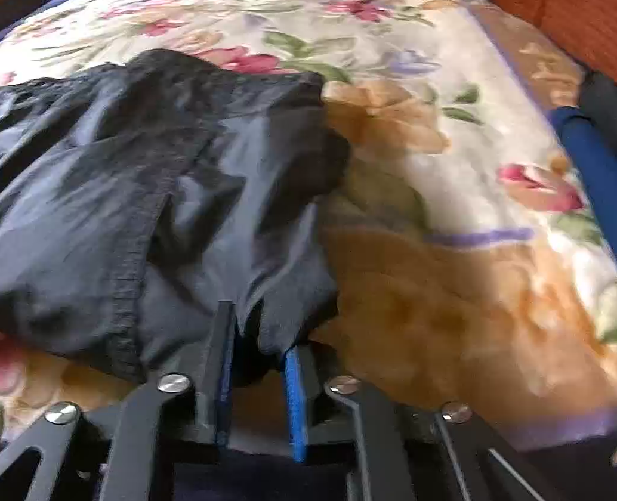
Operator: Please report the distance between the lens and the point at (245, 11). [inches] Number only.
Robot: 22.5
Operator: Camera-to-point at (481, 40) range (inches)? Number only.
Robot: 19.0
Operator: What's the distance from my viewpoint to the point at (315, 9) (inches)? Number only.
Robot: 23.4
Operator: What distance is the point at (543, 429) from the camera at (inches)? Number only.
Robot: 6.3
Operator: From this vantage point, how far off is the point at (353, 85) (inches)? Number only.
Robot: 16.1
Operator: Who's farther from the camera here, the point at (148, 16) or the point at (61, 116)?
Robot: point at (148, 16)
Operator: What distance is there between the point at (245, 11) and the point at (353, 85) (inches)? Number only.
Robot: 13.0
